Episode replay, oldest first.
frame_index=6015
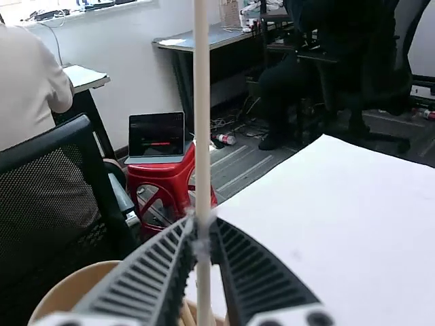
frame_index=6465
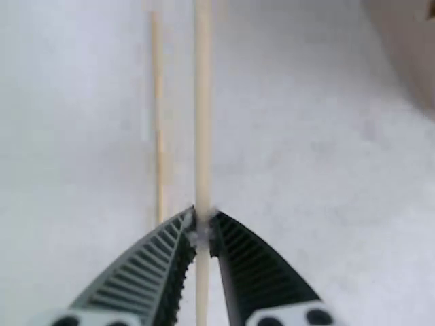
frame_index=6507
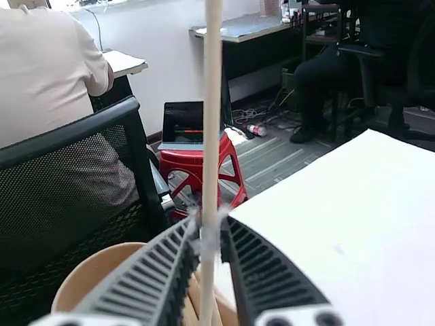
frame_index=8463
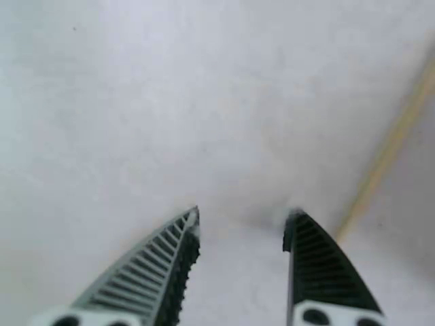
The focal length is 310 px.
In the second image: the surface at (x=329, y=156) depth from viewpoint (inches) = 6.2
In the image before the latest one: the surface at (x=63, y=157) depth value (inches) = 18.5
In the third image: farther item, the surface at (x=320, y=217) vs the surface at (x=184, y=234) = surface at (x=320, y=217)
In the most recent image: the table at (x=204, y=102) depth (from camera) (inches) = 4.8
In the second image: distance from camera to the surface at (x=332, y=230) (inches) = 6.8
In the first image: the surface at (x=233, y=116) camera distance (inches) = 88.4
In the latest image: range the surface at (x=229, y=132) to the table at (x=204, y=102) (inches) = 0.6
